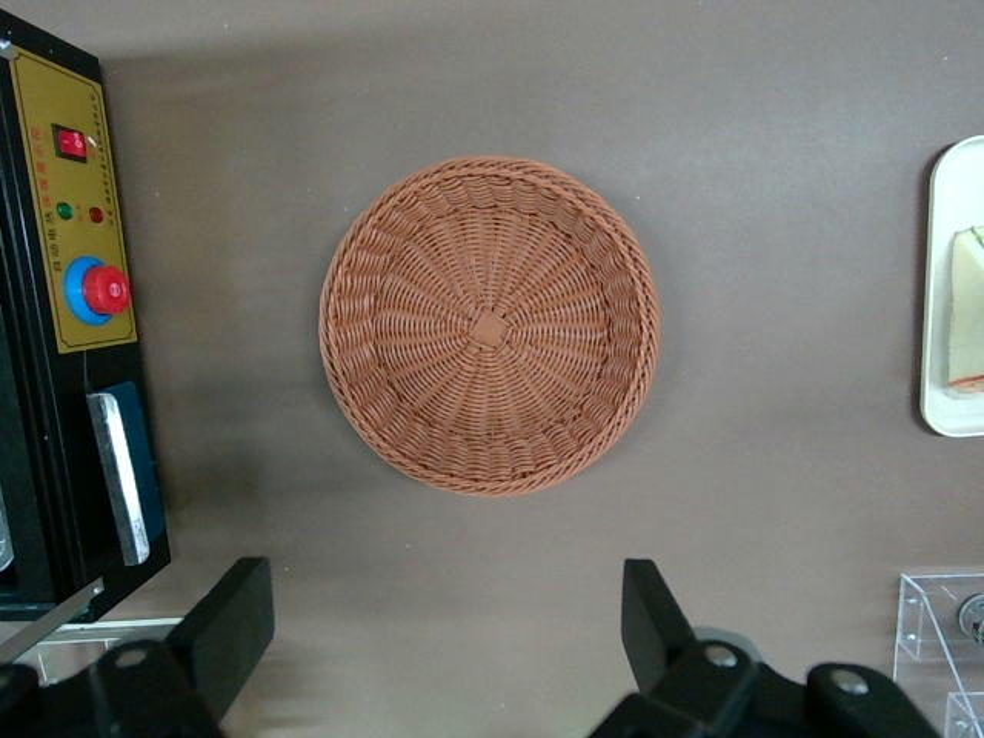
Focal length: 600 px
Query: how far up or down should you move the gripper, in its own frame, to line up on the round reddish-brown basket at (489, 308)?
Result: Up 5.0 centimetres.
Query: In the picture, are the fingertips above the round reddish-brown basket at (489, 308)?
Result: No.
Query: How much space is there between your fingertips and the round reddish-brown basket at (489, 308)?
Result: About 40.4 centimetres.
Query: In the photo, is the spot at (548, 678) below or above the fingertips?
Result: Below.
